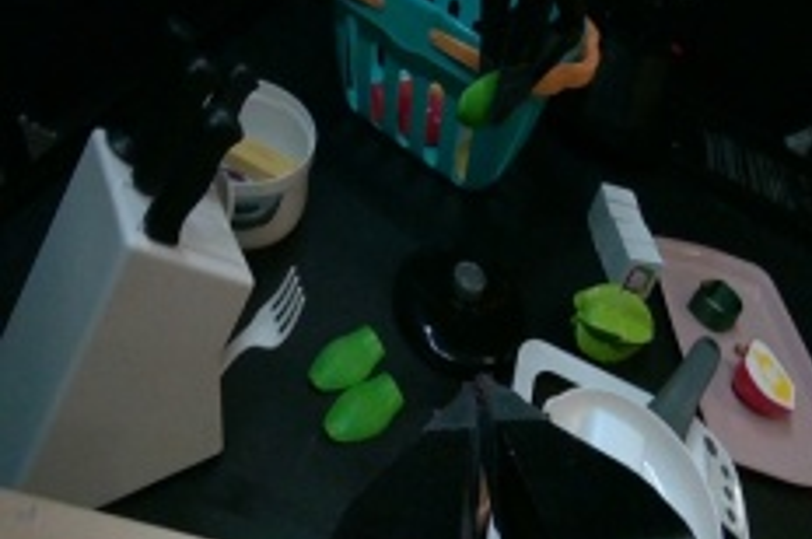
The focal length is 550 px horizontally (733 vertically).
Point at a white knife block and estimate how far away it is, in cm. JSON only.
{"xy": [113, 341], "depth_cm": 25.0}
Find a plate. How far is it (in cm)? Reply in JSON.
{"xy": [806, 446], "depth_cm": 47.8}
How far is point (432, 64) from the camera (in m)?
0.51
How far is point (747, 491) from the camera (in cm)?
43.3
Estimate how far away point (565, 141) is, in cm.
66.9
